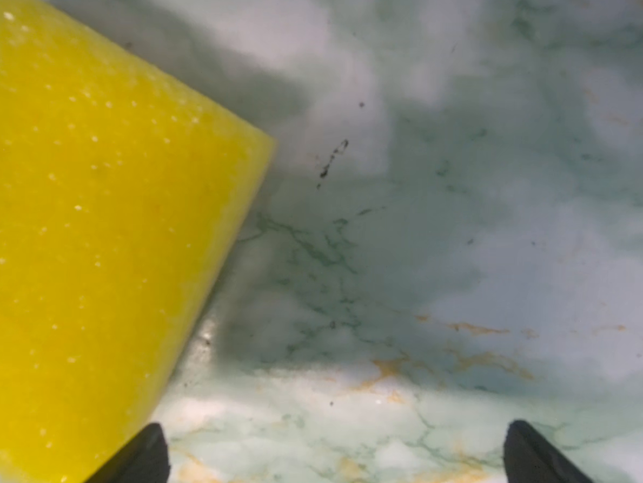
The camera sees the surface at (417, 243) at a depth of 10.6 cm.
Depth-wise, of the surface at (224, 233) and the surface at (622, 401), the nearer is the surface at (224, 233).
Along the camera's viewing axis, the surface at (103, 302) is 9.3 cm out.
Between the surface at (120, 129) and the surface at (585, 434), the object deeper in the scene is the surface at (585, 434).
Seen from the camera, the surface at (582, 462) lies at a depth of 12.1 cm.
